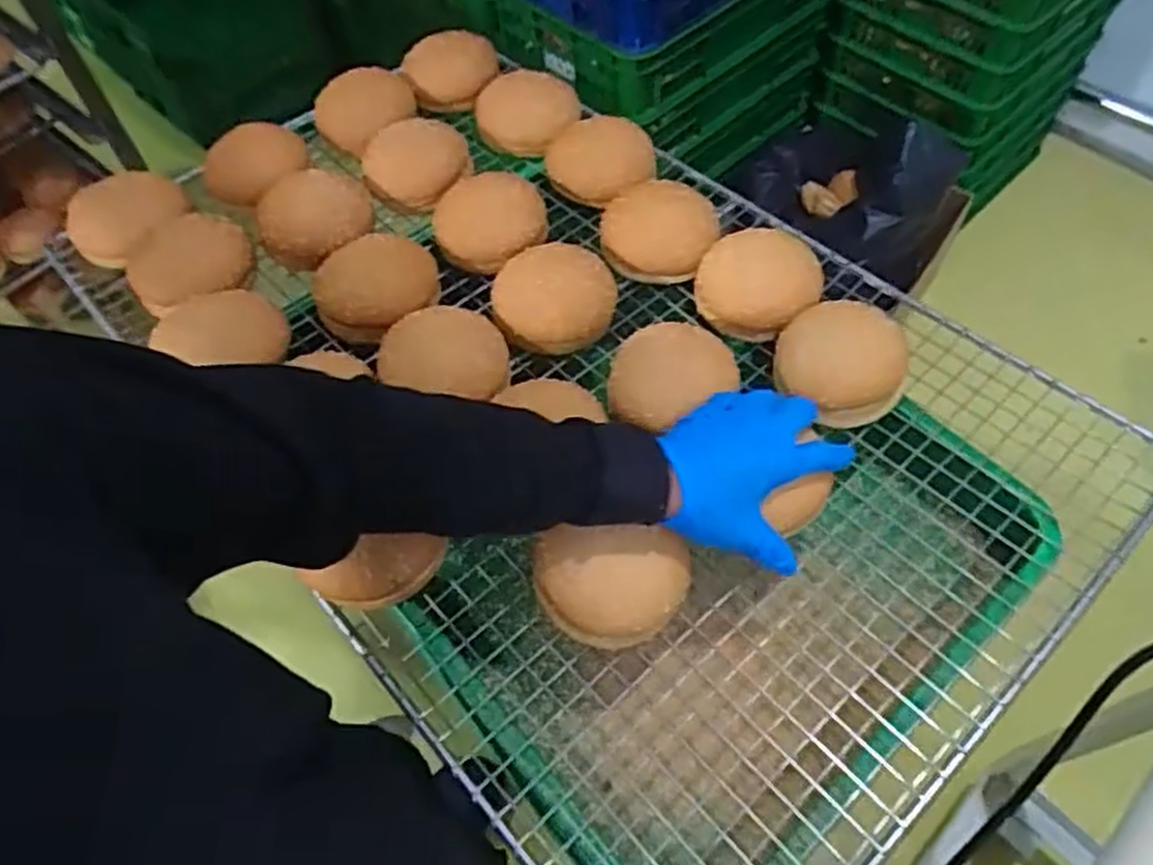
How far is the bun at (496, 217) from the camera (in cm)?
77.1
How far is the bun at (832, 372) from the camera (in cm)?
65.0
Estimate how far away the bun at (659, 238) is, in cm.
74.8
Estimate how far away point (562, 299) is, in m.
0.671
